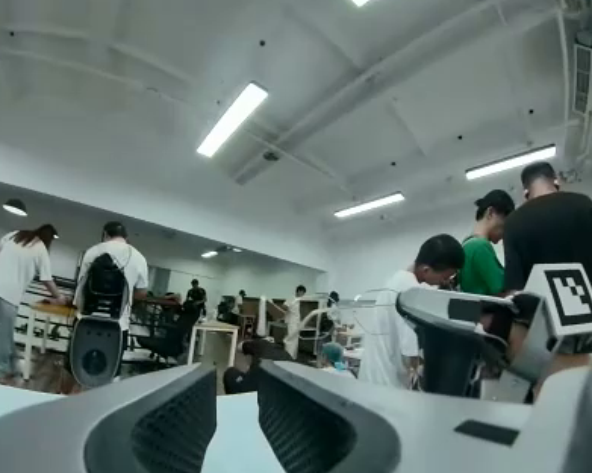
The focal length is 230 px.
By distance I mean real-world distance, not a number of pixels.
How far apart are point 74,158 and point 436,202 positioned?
638.3cm

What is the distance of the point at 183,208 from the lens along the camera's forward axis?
342.2cm

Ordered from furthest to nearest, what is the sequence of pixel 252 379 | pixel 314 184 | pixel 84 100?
1. pixel 314 184
2. pixel 84 100
3. pixel 252 379

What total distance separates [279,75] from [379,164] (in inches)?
90.11

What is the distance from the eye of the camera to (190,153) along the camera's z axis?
358.7 cm

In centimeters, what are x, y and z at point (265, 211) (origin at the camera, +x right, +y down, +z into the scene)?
(-59.9, -51.3, 461.6)

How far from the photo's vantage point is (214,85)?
2.520 m

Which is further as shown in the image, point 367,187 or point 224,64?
point 367,187

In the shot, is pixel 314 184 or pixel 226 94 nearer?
pixel 226 94

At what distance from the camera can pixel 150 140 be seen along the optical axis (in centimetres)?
311.1

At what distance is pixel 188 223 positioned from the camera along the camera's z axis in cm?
344.4

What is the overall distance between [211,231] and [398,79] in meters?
3.441

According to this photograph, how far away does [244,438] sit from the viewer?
1.621 feet

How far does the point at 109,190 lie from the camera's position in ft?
8.522

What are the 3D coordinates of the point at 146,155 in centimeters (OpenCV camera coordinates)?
(-231.9, -136.6, 304.5)

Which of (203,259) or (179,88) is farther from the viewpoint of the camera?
(203,259)

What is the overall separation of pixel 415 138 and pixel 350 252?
2.795 m

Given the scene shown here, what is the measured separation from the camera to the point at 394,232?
4.983 metres

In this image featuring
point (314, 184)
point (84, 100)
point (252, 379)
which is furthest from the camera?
point (314, 184)

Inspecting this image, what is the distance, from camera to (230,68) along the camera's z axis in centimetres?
234.3

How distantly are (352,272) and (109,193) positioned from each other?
4901 millimetres

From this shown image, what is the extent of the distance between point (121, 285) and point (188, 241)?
4.493 metres

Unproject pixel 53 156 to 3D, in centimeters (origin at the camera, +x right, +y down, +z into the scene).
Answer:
(-330.5, -125.0, 201.1)
